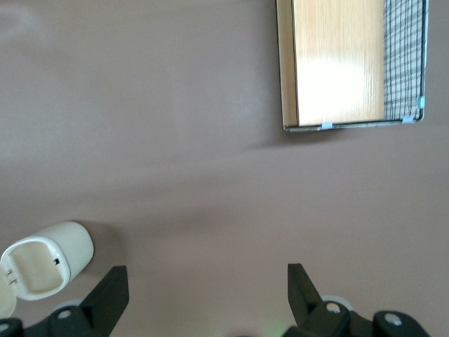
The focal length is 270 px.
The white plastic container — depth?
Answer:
590 mm
